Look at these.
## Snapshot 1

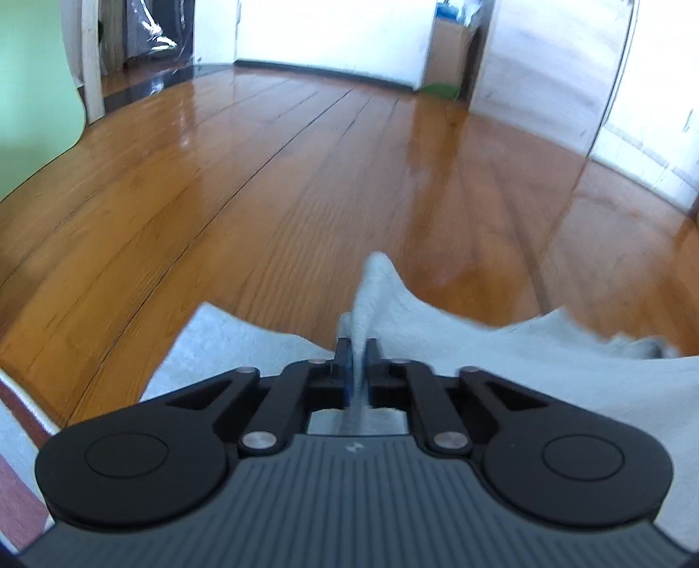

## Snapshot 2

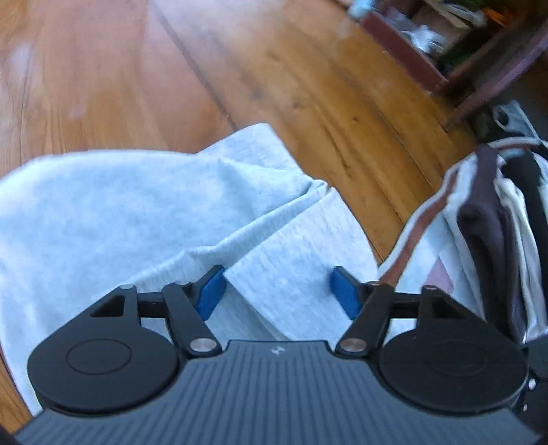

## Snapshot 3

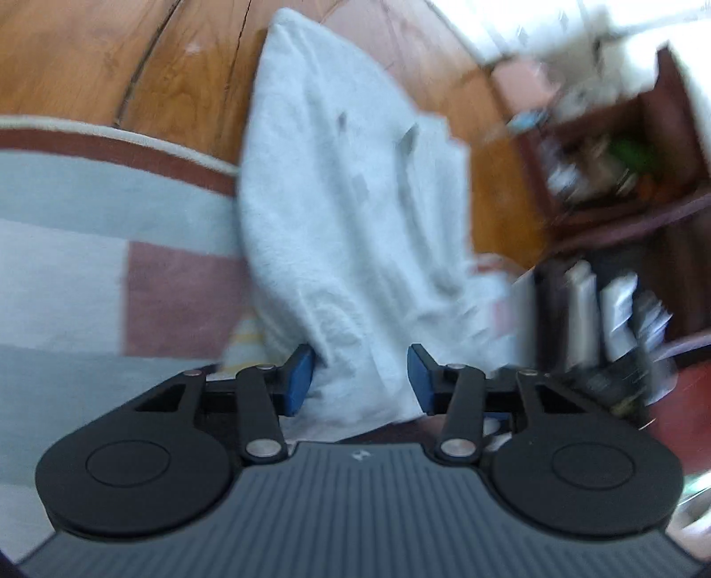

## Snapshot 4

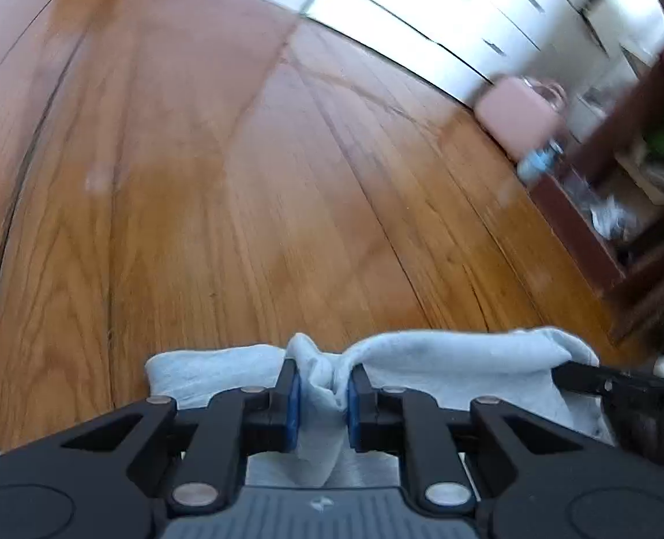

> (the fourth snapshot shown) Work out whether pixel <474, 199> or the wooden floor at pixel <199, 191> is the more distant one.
pixel <474, 199>
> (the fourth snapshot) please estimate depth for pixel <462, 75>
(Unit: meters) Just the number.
1.255
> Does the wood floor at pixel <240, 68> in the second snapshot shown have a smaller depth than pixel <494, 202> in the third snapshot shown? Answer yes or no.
Yes.
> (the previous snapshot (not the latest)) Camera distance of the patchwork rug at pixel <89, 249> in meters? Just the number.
0.122
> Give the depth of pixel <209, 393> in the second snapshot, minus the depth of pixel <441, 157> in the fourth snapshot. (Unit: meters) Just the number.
-0.651
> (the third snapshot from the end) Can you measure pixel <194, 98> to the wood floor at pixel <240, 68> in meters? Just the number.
0.089
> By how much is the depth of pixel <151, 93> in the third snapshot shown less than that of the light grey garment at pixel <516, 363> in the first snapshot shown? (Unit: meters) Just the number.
0.051
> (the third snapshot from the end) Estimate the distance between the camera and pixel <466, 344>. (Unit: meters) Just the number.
0.053
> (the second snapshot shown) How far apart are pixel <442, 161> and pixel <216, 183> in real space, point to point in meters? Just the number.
0.462
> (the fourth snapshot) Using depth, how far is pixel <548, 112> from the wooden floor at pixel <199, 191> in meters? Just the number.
1.077
